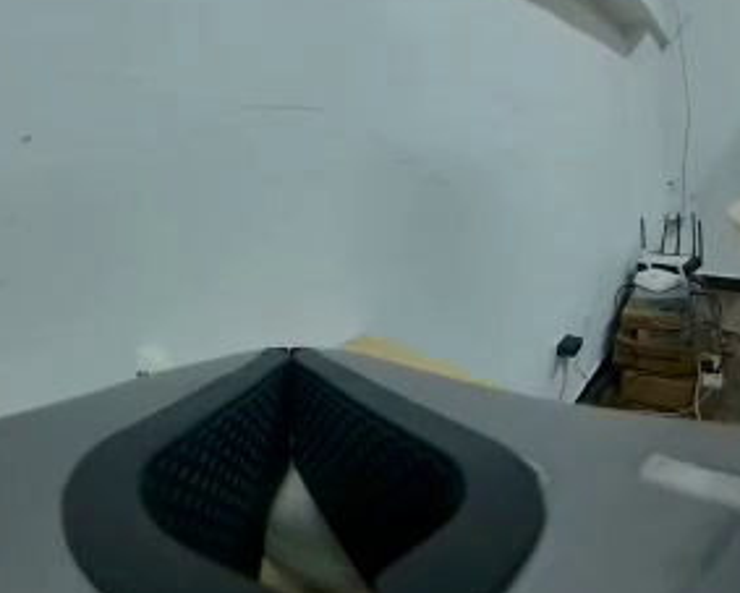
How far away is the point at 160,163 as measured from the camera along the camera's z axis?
318 millimetres

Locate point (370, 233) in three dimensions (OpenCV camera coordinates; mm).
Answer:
(1, -82, 528)

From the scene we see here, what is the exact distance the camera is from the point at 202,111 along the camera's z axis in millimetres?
331

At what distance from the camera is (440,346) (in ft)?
2.32

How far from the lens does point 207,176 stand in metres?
0.35

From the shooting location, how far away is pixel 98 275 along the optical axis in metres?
0.31

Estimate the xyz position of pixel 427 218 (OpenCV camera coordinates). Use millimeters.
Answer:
(91, -118, 609)

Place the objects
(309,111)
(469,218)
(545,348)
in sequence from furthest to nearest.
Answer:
(545,348) → (469,218) → (309,111)

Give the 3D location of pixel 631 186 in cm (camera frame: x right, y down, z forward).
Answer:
(121.0, -42.4, 164.6)

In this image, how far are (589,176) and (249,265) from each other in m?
1.16

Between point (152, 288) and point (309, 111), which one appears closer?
point (152, 288)

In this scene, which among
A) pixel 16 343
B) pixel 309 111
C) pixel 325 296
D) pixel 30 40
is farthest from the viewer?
pixel 325 296

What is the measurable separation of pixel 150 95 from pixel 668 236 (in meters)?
2.76

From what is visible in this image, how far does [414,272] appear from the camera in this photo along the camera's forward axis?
2.009ft

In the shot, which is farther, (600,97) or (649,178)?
(649,178)

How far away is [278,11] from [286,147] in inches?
6.36

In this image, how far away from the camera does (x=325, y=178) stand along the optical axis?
45.6 centimetres

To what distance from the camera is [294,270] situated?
1.495 ft

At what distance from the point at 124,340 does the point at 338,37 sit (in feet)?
1.41

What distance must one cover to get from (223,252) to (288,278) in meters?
0.09

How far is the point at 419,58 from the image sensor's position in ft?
1.73

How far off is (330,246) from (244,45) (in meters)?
0.26
